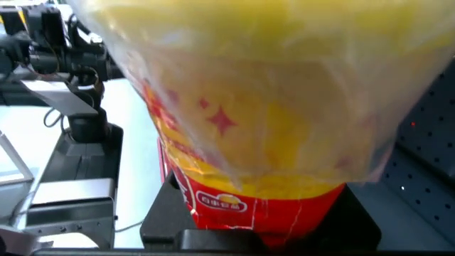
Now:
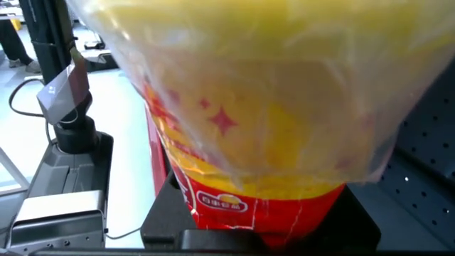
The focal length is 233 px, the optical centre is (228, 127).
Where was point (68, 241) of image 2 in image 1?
[80, 225]
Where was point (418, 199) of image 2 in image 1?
[421, 195]
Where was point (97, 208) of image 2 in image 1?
[107, 195]
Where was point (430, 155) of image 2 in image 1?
[434, 154]
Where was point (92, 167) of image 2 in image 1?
[103, 156]
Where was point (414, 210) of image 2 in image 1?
[417, 206]
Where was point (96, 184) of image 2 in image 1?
[107, 173]
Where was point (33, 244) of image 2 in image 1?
[46, 227]
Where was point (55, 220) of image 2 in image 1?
[67, 205]
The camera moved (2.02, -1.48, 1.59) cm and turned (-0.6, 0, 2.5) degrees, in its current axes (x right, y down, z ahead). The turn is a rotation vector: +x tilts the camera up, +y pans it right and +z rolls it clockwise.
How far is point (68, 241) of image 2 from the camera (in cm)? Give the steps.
Match in image 1: (80, 225)
Lens distortion: small
With the camera's turn undone = (80, 225) rotated by (0.6, 0, -2.5) degrees = (85, 228)
Parallax in x = 85 − 68 = 17 px
Pixels from centre = 85 − 228 = -143 px
Depth = (focal length × move right − pixels from centre × move ahead) ÷ parallax = (233 × 2.02 − (-143) × 1.59) ÷ 17 = (470.66 − (-227.37)) ÷ 17 = 698.03 ÷ 17 = 41.1 cm
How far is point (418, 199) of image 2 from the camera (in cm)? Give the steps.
Match in image 1: (421, 195)
Lens distortion: small
With the camera's turn undone = (421, 195) rotated by (0.6, 0, -2.5) degrees = (423, 184)
Parallax in y = 184 − 199 = -15 px
Pixels from centre = 184 − 127 = 57 px
Depth = (focal length × move down − pixels from centre × move ahead) ÷ parallax = (233 × (-1.48) − 57 × 1.59) ÷ (-15) = (-344.84 − 90.63) ÷ (-15) = -435.47 ÷ (-15) = 29.0 cm
